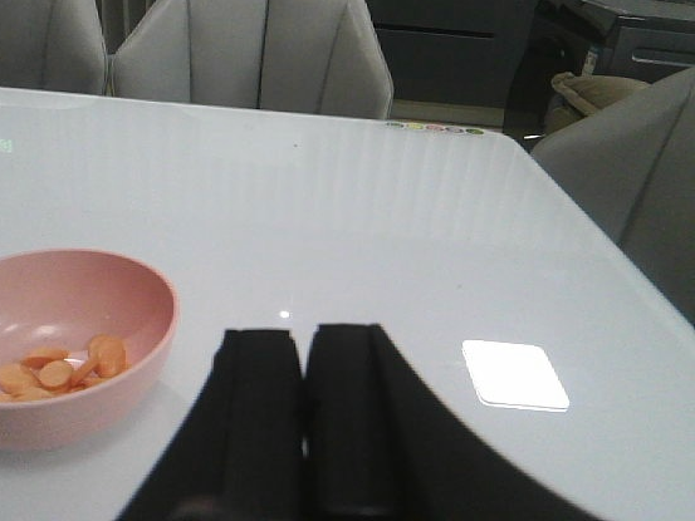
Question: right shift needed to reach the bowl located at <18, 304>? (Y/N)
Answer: N

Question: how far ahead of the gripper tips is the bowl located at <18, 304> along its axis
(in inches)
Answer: 9

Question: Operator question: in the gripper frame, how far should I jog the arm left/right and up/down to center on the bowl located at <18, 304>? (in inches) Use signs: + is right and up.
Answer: (-6, -4)

